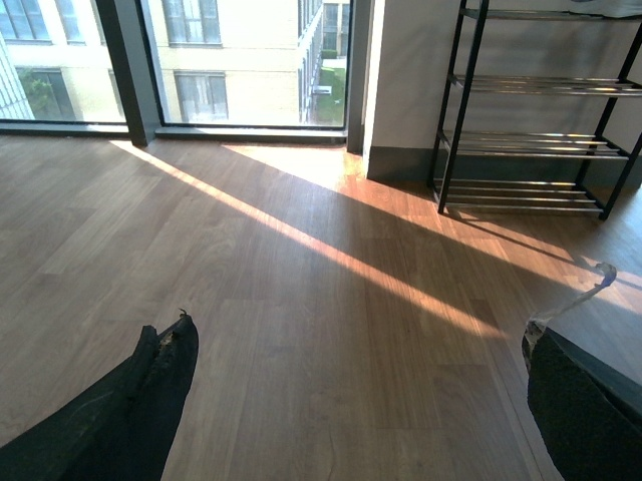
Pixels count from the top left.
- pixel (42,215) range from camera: 1149 mm.
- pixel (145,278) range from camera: 903 mm.
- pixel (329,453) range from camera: 579 mm.
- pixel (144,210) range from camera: 1175 mm.
